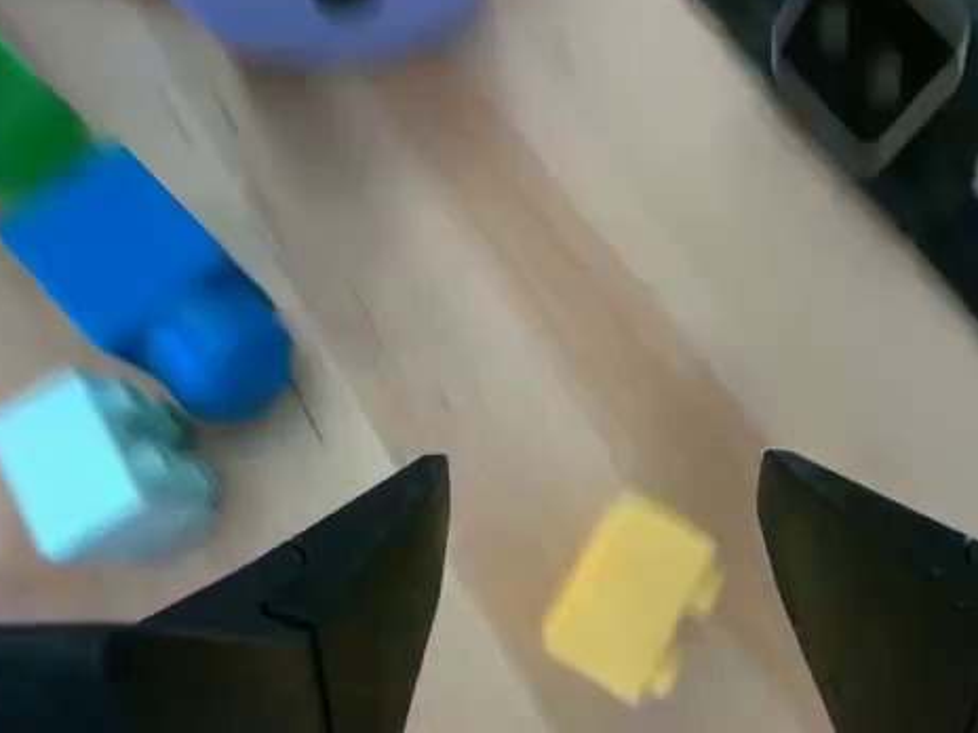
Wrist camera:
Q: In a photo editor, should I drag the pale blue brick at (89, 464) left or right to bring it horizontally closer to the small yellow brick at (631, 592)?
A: Right
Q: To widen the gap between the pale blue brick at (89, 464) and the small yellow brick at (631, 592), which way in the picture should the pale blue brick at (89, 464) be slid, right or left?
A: Left
